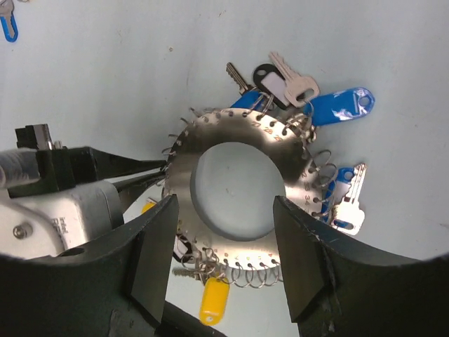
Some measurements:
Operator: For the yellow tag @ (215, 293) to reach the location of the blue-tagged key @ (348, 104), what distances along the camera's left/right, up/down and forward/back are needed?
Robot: Right by 9.7 cm, up by 16.1 cm, back by 5.9 cm
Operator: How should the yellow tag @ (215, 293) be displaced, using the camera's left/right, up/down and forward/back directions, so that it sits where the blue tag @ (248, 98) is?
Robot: Right by 2.9 cm, up by 17.4 cm, back by 2.4 cm
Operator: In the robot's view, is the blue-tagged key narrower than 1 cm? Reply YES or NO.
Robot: NO
